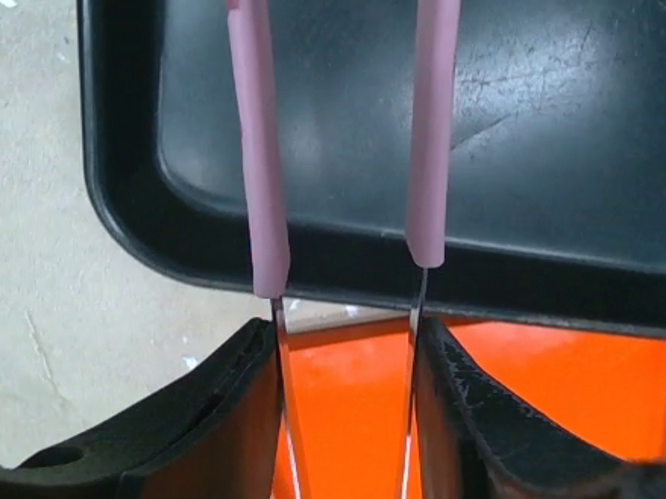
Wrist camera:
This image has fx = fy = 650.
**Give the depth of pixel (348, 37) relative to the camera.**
I'd say 19.4 cm.

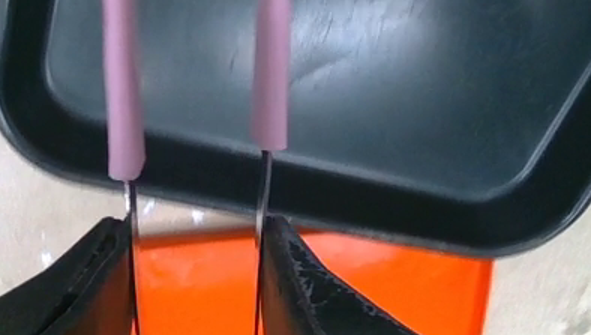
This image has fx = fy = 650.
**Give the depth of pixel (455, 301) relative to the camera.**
I'd say 33.2 cm.

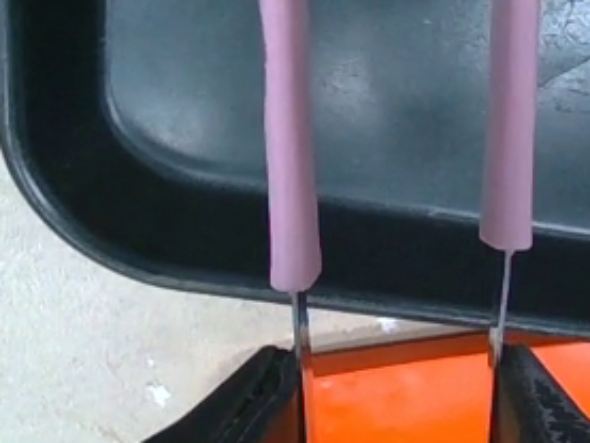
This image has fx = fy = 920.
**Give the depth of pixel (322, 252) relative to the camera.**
I'd say 22.3 cm.

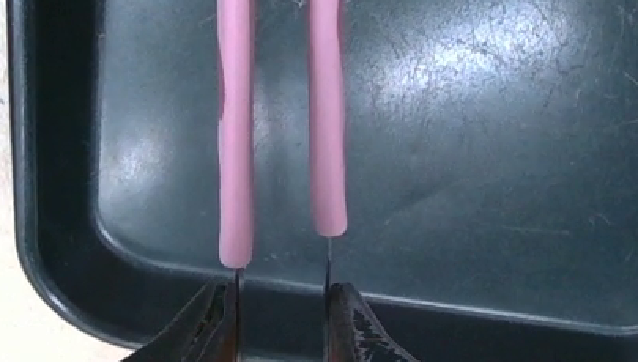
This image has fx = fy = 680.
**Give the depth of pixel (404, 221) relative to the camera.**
I'd say 21.8 cm.

